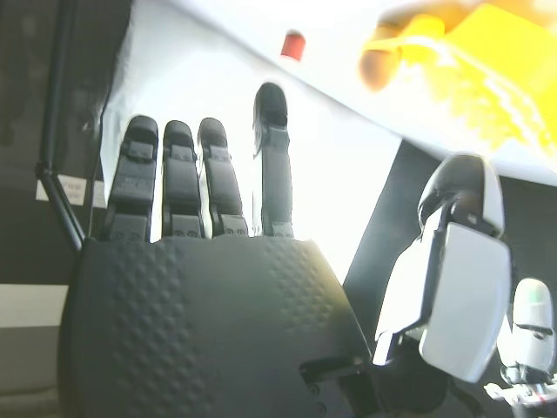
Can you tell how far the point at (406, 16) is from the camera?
approximately 9.3 in

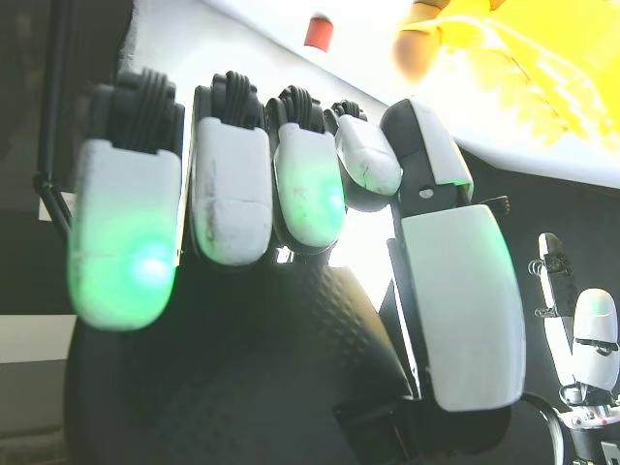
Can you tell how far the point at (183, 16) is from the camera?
approximately 15.0 in

